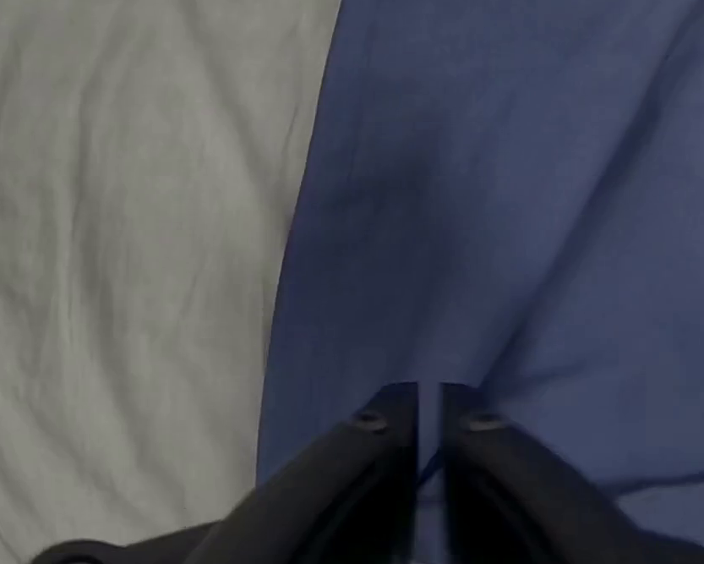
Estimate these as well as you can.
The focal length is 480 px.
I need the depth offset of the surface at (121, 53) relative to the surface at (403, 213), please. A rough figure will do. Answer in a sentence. Relative to the camera, the surface at (121, 53) is deeper than the surface at (403, 213) by 3 centimetres.
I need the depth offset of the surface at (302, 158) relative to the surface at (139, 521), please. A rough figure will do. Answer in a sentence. Relative to the camera, the surface at (302, 158) is deeper than the surface at (139, 521) by 4 centimetres.
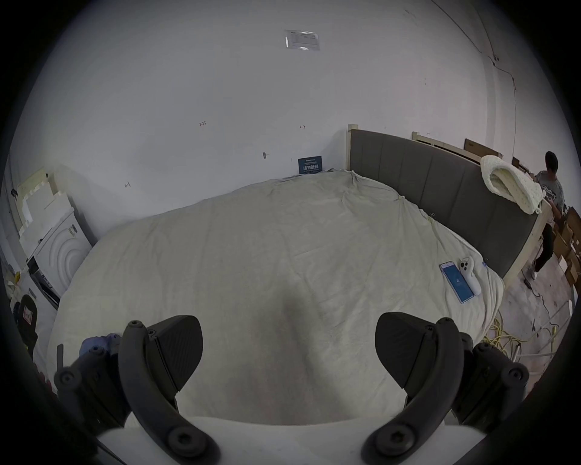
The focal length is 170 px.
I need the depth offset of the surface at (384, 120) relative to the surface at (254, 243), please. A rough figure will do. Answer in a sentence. Relative to the camera, the surface at (384, 120) is deeper than the surface at (254, 243) by 49 centimetres.
